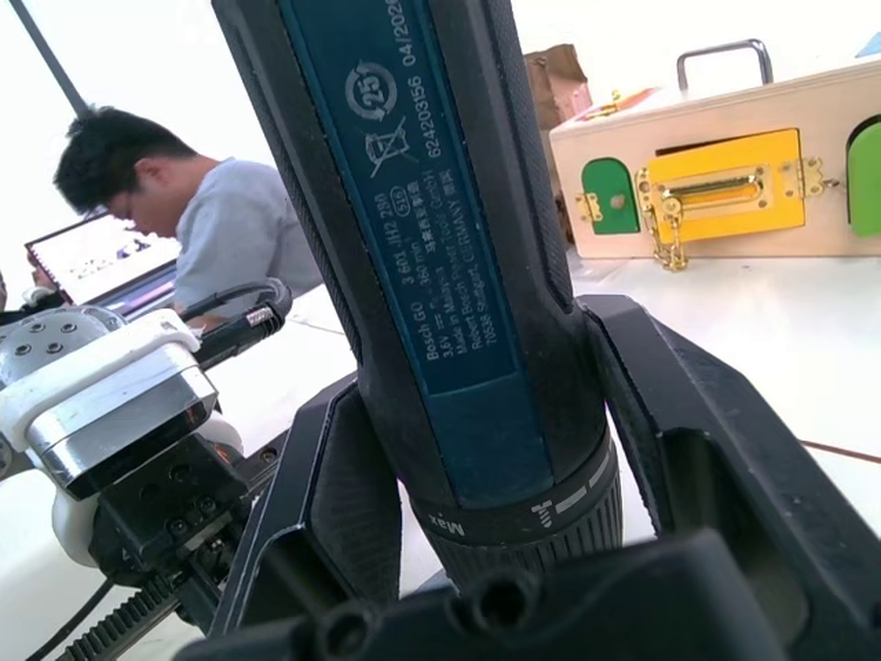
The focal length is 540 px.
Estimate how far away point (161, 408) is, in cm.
13.5
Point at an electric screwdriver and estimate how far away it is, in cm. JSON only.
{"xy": [402, 130], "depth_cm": 6.0}
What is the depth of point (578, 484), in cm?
8.0
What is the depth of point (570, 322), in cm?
7.3
